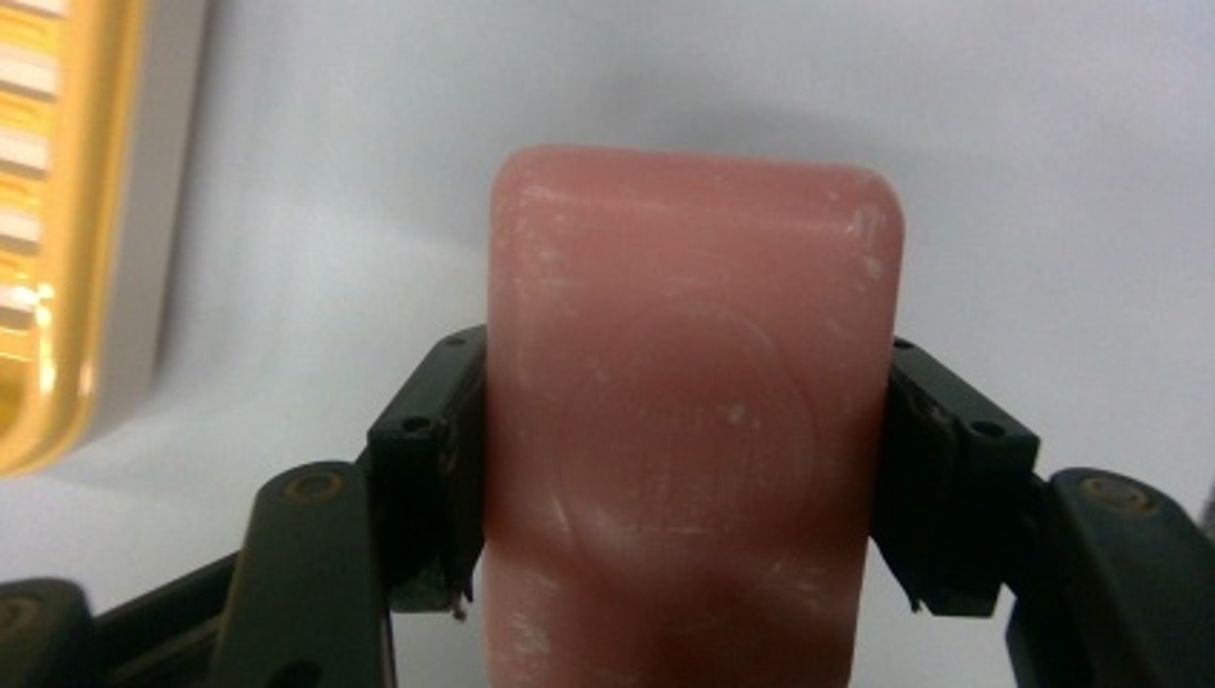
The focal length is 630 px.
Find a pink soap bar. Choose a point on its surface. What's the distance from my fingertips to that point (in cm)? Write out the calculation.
Where the fingertips would meet: at (655, 380), depth ≈ 11.2 cm
Pink soap bar: at (694, 270), depth ≈ 6.1 cm
Ahead = object depth - fingertip depth = 6.1 - 11.2 = -5.1 cm
Right of the fingertips ≈ 0.0 cm
Down from the fingertips ≈ -1.4 cm
Straight-line distance = √(ahead² + right² + down²) = √((-5.1)² + 0.0² + (-1.4)²) = 5.3 cm
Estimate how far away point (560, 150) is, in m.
0.064
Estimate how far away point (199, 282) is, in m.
0.154
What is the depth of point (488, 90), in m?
0.149
